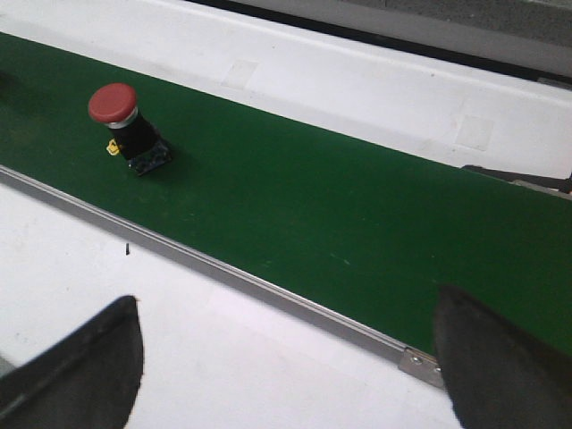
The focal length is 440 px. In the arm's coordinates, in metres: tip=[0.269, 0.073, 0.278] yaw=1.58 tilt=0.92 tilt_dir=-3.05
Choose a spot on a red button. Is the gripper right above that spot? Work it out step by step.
Red button: pixel (113, 102)
Spot straight below the gripper: (331, 428)
Error right in the picture: about -0.142 m
Error up in the picture: about 0.207 m
Picture right, in the arm's axes = (cos(yaw), sin(yaw)) = (cos(1.58), sin(1.58)) = (-0.009, 1.000)
Picture up, in the arm's axes = (-sin(yaw), cos(yaw)) = (-1.000, -0.009)
Move = error right * picture right + error up * picture up = -0.142 * (-0.009, 1.000) + 0.207 * (-1.000, -0.009) = (-0.206, -0.144) m
New position = tip + move = (0.269, 0.073) + (-0.206, -0.144) = (0.063, -0.071) m
Length of the move = sqrt((-0.206)^2 + (-0.144)^2) = 0.251 m
Lined up (within 0.02 m)? 0.251 >= 0.02, so no
